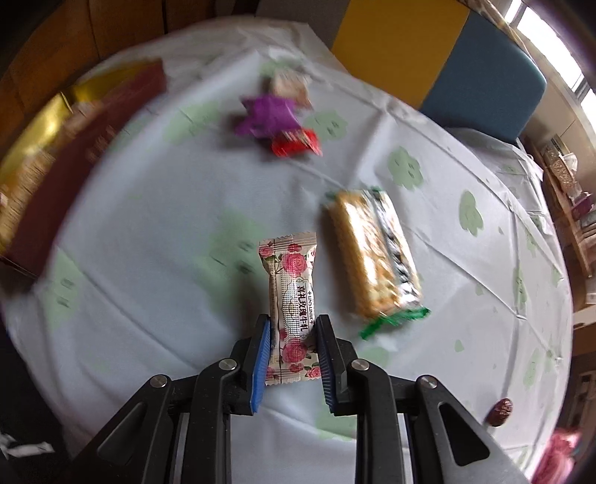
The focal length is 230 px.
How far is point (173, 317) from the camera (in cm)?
12.8
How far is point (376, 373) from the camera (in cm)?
7.0
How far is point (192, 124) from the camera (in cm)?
18.2
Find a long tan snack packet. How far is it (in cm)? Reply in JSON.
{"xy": [288, 257], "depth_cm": 11.9}
